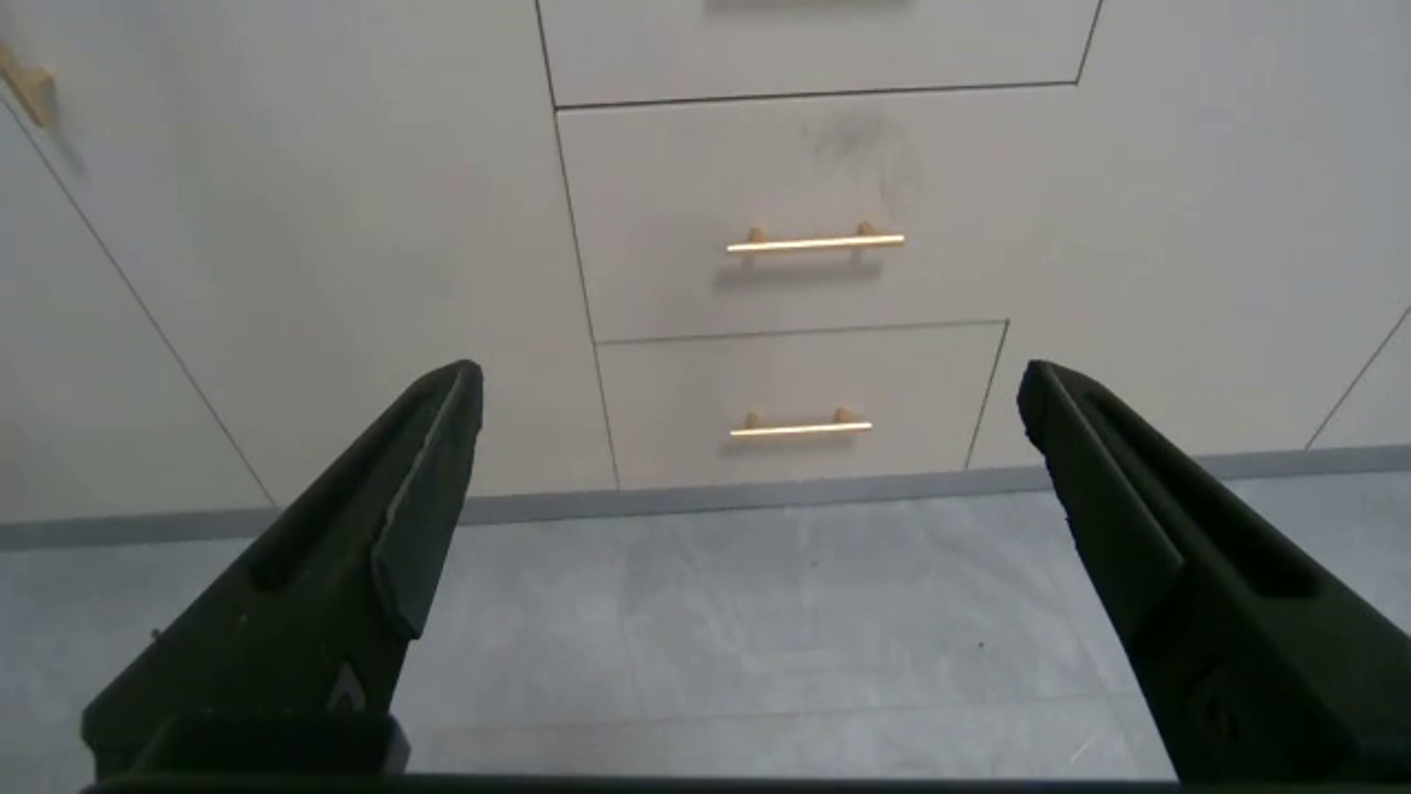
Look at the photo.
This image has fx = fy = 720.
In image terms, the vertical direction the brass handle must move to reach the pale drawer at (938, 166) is up.
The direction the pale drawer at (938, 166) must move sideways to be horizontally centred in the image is left.
